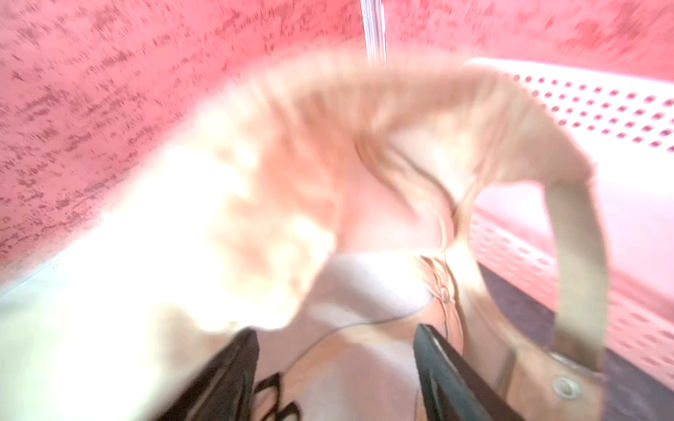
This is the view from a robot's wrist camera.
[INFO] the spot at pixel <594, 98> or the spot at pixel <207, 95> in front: The spot at pixel <594, 98>.
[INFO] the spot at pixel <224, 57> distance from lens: 47cm.
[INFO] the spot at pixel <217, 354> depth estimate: 8cm.
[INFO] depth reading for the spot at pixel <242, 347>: 8cm.
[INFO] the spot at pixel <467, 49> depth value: 44cm.
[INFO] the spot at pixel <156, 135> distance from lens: 48cm.
